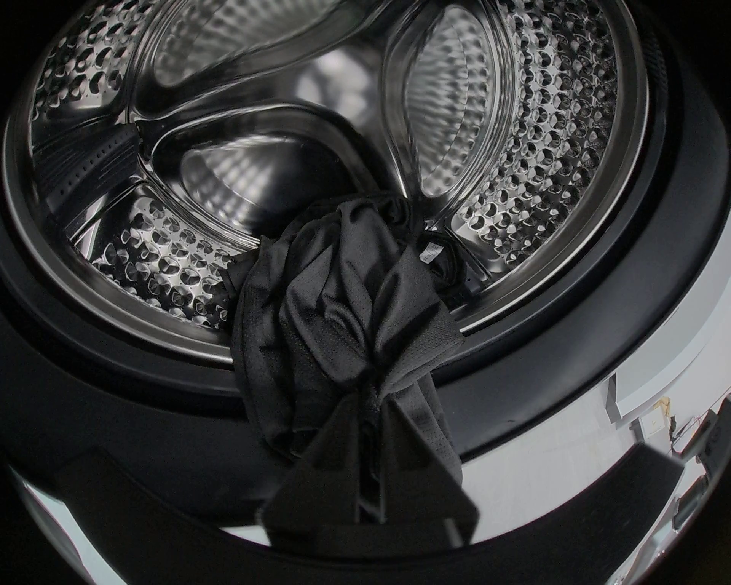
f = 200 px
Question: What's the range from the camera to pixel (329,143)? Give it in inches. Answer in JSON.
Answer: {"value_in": 7.8}

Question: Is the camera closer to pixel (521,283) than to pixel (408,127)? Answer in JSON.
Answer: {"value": true}

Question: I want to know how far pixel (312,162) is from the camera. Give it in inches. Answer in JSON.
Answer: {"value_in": 8.3}

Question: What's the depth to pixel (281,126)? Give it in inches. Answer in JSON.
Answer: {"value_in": 6.7}

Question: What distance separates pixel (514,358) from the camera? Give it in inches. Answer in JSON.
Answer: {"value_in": 4.2}

